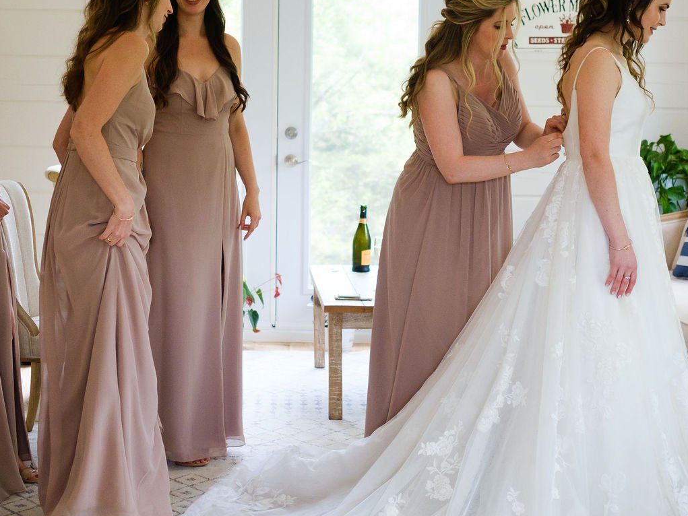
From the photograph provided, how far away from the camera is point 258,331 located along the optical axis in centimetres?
588

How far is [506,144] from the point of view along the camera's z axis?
3.36m

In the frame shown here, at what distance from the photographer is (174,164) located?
359 centimetres

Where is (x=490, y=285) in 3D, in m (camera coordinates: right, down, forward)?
(0.43, 0.08, 3.14)

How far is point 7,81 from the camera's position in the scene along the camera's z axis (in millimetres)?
5601

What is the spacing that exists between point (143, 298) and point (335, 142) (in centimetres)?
281

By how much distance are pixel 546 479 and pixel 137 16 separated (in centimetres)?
166

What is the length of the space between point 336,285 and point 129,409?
1.79 meters

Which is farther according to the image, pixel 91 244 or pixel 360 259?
pixel 360 259

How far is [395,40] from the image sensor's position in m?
5.68

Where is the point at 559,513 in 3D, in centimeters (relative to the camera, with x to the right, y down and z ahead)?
(54, 64, 274)

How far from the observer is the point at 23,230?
4.27 meters

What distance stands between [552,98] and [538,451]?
3.37 metres

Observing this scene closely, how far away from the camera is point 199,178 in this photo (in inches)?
142

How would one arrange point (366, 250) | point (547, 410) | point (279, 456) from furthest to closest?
point (366, 250) > point (279, 456) > point (547, 410)

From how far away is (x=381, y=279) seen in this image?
11.1ft

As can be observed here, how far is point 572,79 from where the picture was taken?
3035 millimetres

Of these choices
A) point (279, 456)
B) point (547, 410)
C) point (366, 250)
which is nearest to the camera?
point (547, 410)

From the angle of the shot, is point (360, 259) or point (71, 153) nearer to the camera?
point (71, 153)

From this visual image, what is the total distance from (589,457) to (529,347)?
326 millimetres

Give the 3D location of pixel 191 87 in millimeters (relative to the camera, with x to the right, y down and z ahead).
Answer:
(-510, -570, 3555)

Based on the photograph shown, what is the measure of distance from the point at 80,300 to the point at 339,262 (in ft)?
9.62

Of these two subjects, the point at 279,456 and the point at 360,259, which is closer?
the point at 279,456
